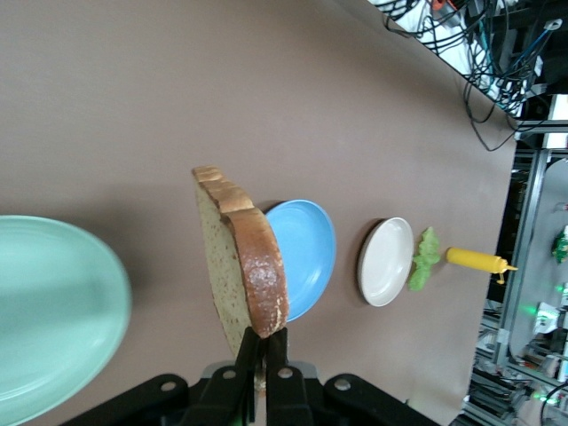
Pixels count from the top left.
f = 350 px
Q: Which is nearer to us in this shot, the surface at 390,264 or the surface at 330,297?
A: the surface at 330,297
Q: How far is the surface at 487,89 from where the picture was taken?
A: 1025 mm
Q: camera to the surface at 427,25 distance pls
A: 735 mm
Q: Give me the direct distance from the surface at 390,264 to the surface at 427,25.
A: 533 mm
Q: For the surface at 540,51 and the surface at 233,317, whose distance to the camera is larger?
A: the surface at 540,51
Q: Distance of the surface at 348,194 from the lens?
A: 652 mm
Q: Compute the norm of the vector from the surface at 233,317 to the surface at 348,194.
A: 509 mm
